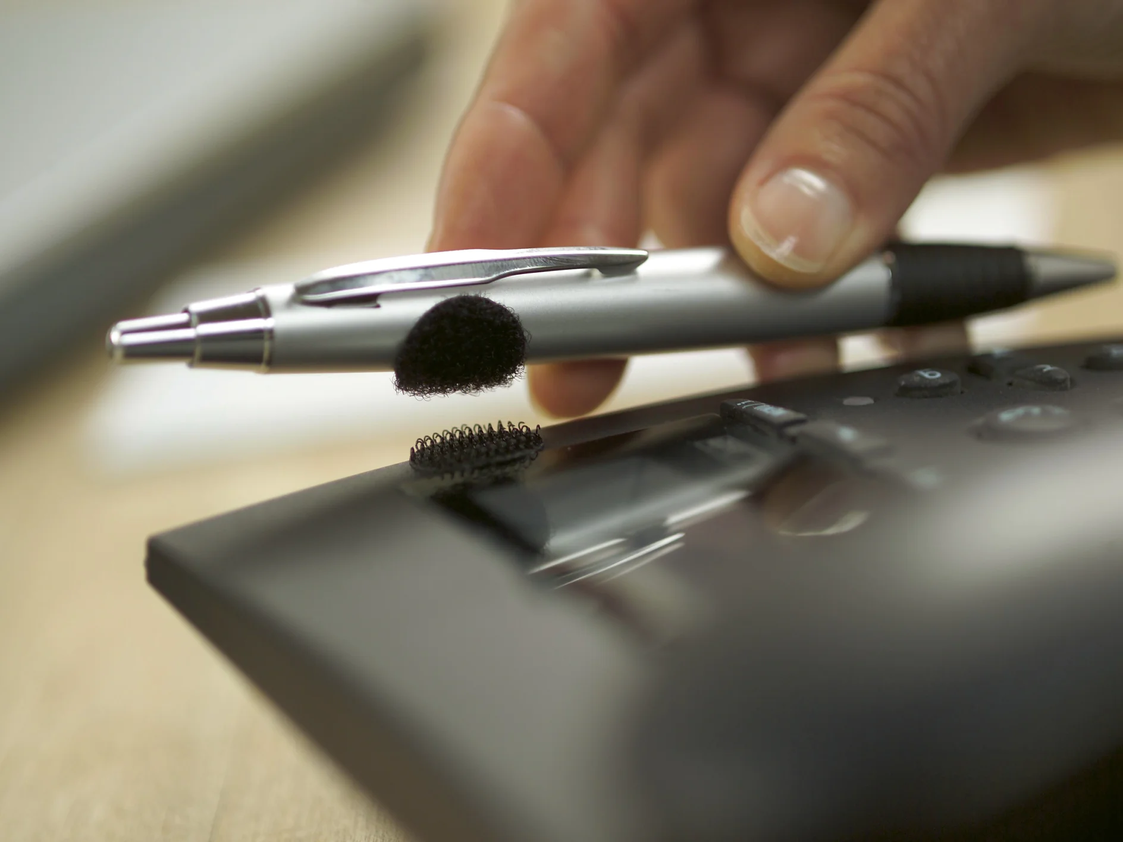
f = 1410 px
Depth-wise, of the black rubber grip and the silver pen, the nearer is the silver pen.
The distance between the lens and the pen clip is 17.6 centimeters.
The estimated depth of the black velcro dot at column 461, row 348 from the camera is 17.1 centimeters.
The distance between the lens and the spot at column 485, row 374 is 17.5 centimeters.
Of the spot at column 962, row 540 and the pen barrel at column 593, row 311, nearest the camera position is the spot at column 962, row 540.
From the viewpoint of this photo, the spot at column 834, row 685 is 12.6 centimeters away.
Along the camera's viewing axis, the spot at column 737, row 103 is 31.9 centimeters out.
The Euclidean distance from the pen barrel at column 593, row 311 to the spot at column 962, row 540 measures 6.5 centimeters.
